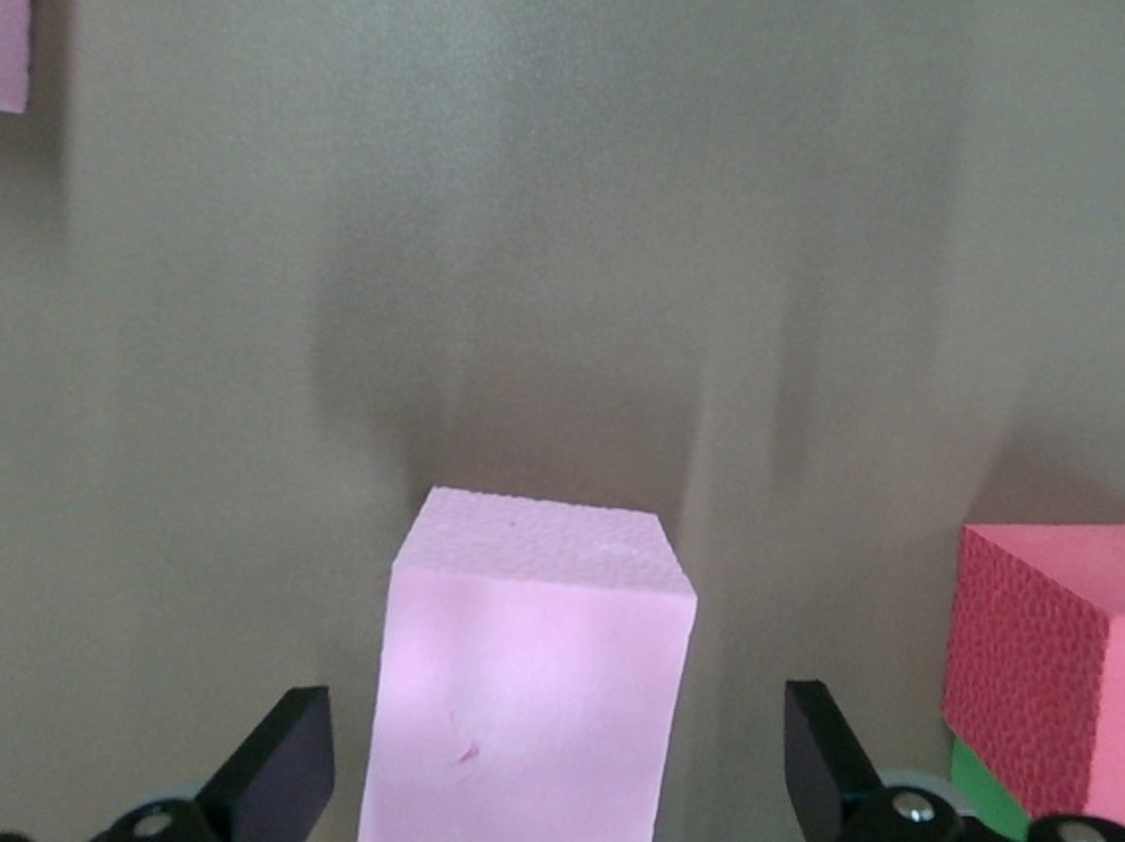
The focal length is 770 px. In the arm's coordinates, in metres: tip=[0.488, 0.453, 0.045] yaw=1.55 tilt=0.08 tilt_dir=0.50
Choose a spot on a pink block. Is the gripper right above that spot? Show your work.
Pink block: at (529, 680)
Spot straight below the gripper: (558, 695)
Error right in the image ≈ -0.004 m
Error up in the image ≈ 0.017 m
Image right, in the arm's axes = (cos(yaw), sin(yaw)) = (cos(1.55), sin(1.55)) = (0.021, 1.000)
Image up, in the arm's axes = (-sin(yaw), cos(yaw)) = (-1.000, 0.021)
Move = error right × image right + error up × image up = -0.004 × (0.021, 1.000) + 0.017 × (-1.000, 0.021) = (-0.017, -0.004) m
New position = tip + move = (0.488, 0.453) + (-0.017, -0.004) = (0.471, 0.449) m
Distance to move = √((-0.017)² + (-0.004)²) = 0.017 m
Lined up (within 0.02 m)? 0.017 < 0.02, so yes
